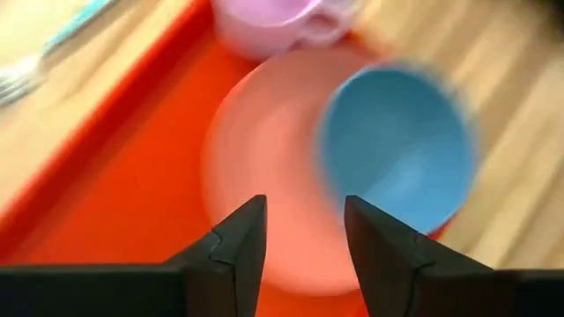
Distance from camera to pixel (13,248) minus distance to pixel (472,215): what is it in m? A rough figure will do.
-0.10 m
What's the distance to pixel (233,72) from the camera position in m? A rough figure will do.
0.30 m
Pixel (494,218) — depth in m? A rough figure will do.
0.36 m
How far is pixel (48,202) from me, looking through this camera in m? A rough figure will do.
0.26 m
